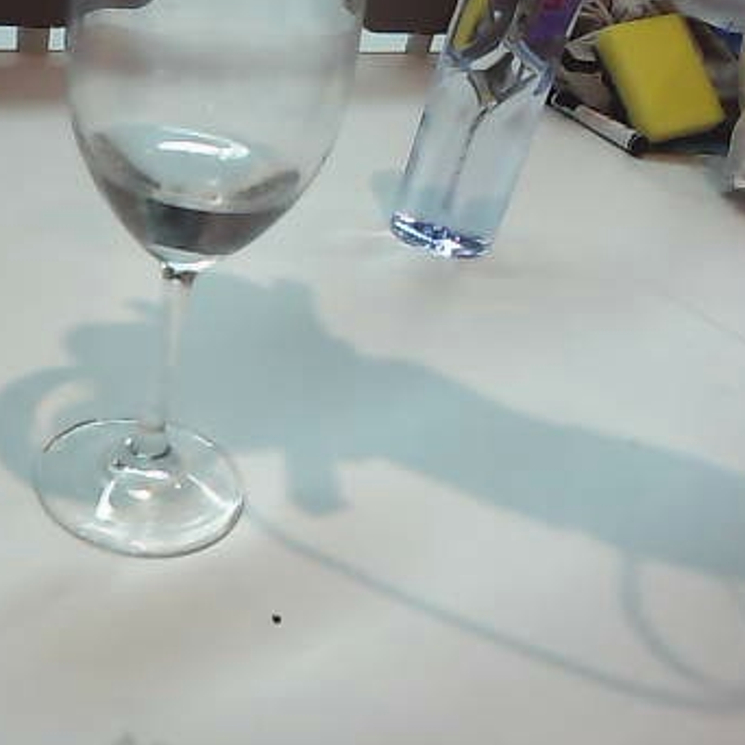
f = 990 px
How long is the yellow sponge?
about 10.2 cm
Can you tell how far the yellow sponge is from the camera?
about 80.3 cm
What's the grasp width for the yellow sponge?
about 7.2 cm
